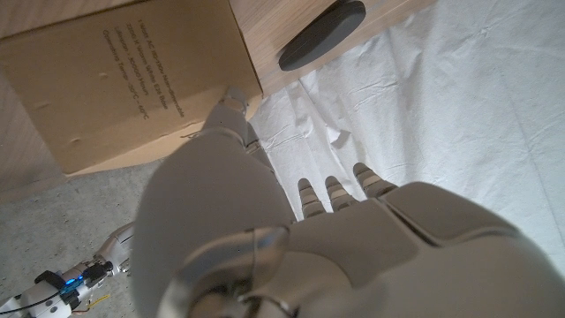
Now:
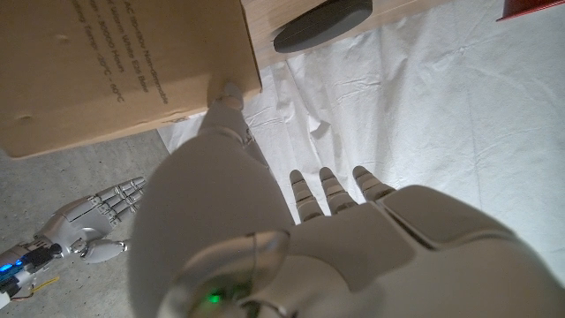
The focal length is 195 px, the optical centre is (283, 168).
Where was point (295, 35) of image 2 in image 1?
[296, 52]
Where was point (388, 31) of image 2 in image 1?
[397, 31]
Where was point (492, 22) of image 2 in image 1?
out of view
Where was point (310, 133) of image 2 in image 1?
[330, 144]
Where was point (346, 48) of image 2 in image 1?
[356, 56]
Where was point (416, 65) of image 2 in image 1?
[433, 58]
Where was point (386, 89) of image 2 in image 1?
[404, 88]
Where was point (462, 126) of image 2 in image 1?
[501, 111]
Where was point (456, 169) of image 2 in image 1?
[505, 160]
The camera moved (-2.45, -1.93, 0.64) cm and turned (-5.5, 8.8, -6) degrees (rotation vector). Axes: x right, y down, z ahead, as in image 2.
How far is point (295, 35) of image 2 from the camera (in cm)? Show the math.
In image 1: (296, 52)
Lens distortion: small, but non-square pixels can throw off triangulation
Estimated depth: about 29.3 cm
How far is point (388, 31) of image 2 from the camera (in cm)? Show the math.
In image 1: (397, 31)
Lens distortion: small, but non-square pixels can throw off triangulation
Estimated depth: about 54.2 cm
